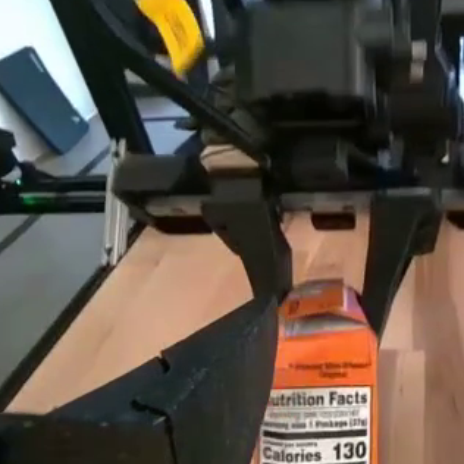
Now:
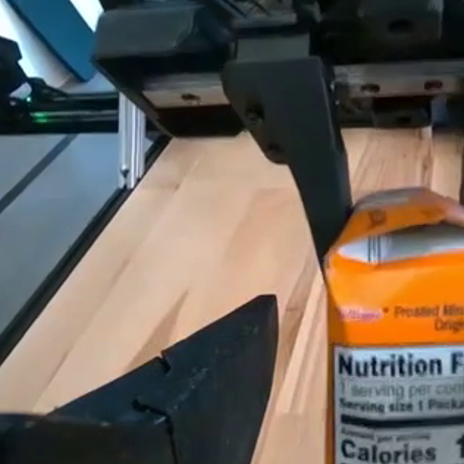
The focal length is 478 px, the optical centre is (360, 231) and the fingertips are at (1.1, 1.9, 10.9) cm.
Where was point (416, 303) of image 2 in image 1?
[310, 361]
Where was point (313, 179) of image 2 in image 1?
[260, 276]
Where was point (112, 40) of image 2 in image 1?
[128, 179]
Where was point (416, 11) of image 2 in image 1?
[328, 170]
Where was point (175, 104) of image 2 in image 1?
[167, 215]
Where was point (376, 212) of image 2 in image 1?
[295, 302]
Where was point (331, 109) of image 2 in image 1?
[273, 230]
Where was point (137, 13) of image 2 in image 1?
[146, 160]
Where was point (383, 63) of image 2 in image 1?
[314, 192]
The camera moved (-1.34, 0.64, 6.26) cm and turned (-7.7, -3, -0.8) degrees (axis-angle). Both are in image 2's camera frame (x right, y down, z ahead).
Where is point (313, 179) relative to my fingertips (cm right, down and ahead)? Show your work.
Match in image 1: (260, 276)
Lens distortion: small
Corrected for the turn = (260, 276) rotated by (7.7, 3, 0.8) degrees = (286, 210)
Parallax in y = 210 - 179 = 31 px
Pixels from centre = 210 - 231 = -21 px
Depth = (focal length · move down - pixels from centre · move ahead) / parallax = (478 · 0.64 - (-21) · 6.26) / 31 = (305.92 - (-131.46)) / 31 = 437.38 / 31 = 14.1 cm
Right of the camera = (x - centre x) · depth / focal length = (313 - 360) · 14.1 / 478 = -1.4 cm
Down from the camera = (y - centre y) · depth / focal length = (179 - 231) · 14.1 / 478 = -1.5 cm
From the fingertips = (right, down, depth) - fingertips = (-1.4, -1.5, 14.1) - (1.1, 1.9, 10.9) = (-2.5, -3.4, 3.2) cm
Between the fingers? no
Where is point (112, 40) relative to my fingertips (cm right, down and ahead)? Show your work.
Match in image 1: (128, 179)
Lens distortion: small
Corrected for the turn = (128, 179) rotated by (7.7, 3, 0.8) degrees = (154, 112)
Parallax in y = 112 - 40 = 72 px
Pixels from centre = 112 - 231 = -119 px
Depth = (focal length · move down - pixels from centre · move ahead) / parallax = (478 · 0.64 - (-119) · 6.26) / 72 = (305.92 - (-744.94)) / 72 = 1050.86 / 72 = 14.6 cm
Right of the camera = (x - centre x) · depth / focal length = (112 - 360) · 14.6 / 478 = -7.6 cm
Down from the camera = (y - centre y) · depth / focal length = (40 - 231) · 14.6 / 478 = -5.8 cm
From the fingertips = (right, down, depth) - fingertips = (-7.6, -5.8, 14.6) - (1.1, 1.9, 10.9) = (-8.7, -7.7, 3.7) cm
Between the fingers? no
